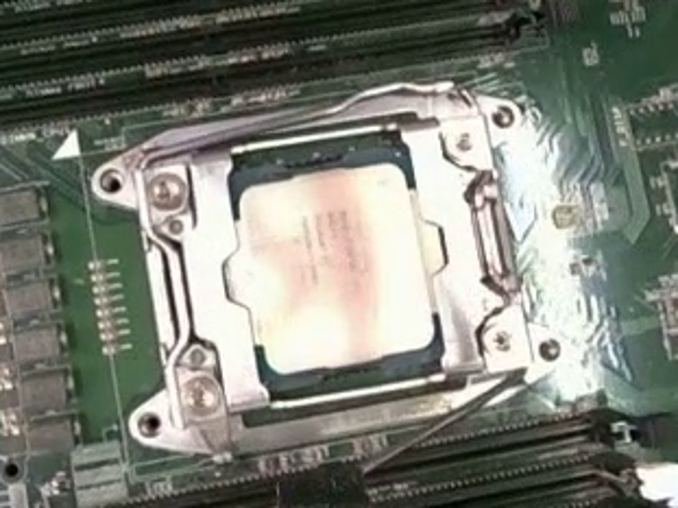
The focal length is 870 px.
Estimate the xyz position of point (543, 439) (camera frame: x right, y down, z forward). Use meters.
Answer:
(0.047, 0.042, 0.207)

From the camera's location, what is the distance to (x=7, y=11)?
19.2 cm

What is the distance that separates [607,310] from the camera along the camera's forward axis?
0.213 m

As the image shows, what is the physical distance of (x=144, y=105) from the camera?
0.651 feet

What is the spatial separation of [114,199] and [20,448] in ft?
0.195

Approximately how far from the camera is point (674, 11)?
217 millimetres

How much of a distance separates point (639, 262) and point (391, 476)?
3.08 inches

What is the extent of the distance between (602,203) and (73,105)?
128 mm

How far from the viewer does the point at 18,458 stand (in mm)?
193

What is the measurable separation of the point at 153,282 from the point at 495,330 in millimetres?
78

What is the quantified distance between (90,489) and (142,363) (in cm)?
3.0

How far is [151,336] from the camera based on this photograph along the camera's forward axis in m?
0.198

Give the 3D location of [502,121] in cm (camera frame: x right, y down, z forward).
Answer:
(3.9, -3.2, 21.1)

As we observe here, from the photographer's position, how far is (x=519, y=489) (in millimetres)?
205

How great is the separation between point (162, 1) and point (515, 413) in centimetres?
12.6

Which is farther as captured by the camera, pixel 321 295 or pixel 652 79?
pixel 652 79

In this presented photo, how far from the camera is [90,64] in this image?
19.4cm

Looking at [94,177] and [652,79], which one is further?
[652,79]

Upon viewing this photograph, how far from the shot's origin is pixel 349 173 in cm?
19.7

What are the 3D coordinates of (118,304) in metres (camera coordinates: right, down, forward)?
(-0.050, 0.011, 0.197)
